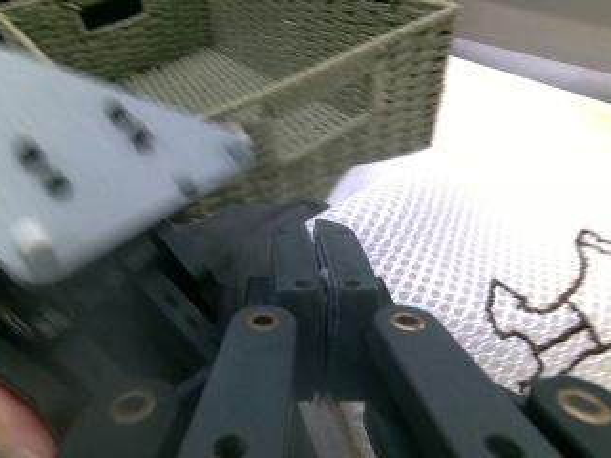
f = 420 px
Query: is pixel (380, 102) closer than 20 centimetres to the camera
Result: no
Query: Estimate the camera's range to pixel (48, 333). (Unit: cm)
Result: 9.1 centimetres
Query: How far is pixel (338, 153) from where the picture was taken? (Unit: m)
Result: 0.298 metres
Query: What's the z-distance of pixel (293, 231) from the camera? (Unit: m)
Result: 0.129 metres
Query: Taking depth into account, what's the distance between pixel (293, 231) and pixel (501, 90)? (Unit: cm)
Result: 40.3 centimetres
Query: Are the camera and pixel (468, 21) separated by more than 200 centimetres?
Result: no
